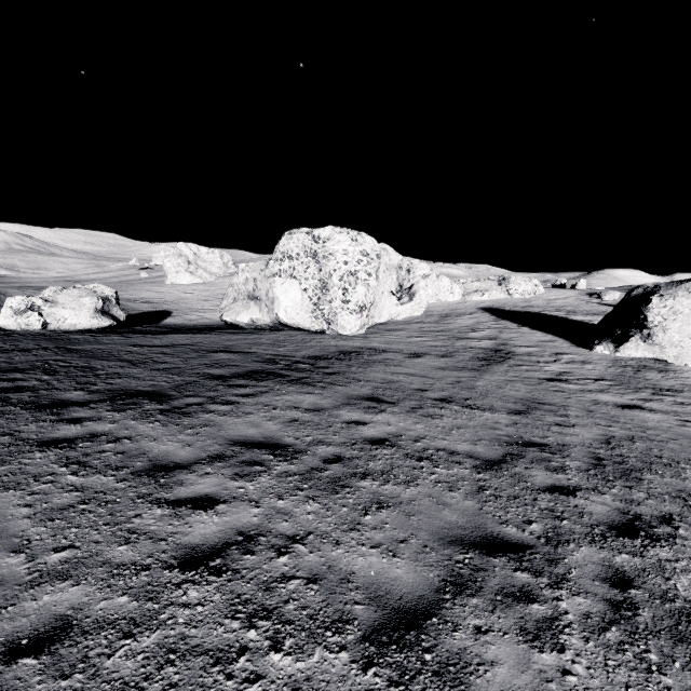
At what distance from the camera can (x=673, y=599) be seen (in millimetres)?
3842

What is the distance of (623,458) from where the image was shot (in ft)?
25.0

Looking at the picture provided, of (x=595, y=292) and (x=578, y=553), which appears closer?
(x=578, y=553)

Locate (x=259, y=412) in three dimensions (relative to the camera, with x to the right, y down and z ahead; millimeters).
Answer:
(-2040, 1604, 8211)

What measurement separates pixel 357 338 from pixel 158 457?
17.6m

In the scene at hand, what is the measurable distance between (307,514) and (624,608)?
365cm

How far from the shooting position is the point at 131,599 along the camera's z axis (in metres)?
3.21

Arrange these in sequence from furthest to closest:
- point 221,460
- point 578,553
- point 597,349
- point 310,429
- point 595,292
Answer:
point 595,292 → point 597,349 → point 310,429 → point 221,460 → point 578,553

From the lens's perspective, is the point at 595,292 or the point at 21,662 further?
the point at 595,292

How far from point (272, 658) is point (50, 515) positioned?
3.33 meters

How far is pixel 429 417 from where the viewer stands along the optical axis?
8.99 metres

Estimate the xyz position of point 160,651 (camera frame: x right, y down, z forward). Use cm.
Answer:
(-150, 247, 279)

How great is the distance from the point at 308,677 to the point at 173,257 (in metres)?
71.0

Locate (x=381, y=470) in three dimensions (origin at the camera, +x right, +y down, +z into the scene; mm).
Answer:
(633, 2181, 6043)

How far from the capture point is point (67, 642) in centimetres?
279

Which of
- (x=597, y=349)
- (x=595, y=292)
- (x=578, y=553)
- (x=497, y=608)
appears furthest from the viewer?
(x=595, y=292)

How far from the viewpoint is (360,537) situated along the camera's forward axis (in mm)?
4332

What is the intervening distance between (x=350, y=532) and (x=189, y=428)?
4.23 metres

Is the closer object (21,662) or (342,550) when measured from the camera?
(21,662)

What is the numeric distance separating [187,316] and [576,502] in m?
40.4

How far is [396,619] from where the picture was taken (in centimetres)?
328

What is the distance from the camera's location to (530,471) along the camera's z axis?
6562 millimetres

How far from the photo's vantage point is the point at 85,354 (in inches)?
509
